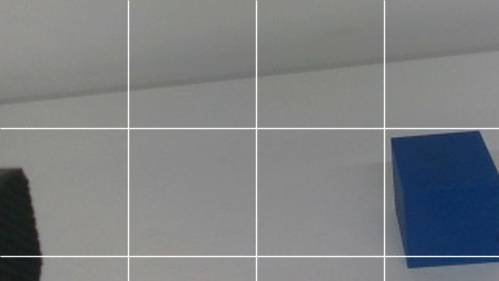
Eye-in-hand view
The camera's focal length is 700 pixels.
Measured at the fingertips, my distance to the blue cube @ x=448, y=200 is 25.2 centimetres.
